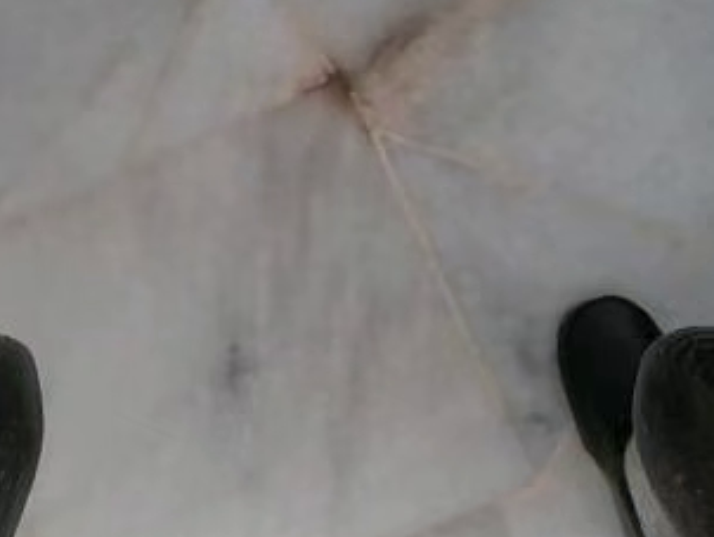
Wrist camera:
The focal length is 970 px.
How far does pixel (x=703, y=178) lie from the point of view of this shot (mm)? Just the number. 670
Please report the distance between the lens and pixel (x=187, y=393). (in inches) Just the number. 27.2
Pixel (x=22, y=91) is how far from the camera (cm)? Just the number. 72.7
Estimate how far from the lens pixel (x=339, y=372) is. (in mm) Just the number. 681
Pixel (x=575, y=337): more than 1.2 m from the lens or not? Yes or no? No
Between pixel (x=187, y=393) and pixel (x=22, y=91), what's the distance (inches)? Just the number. 10.6
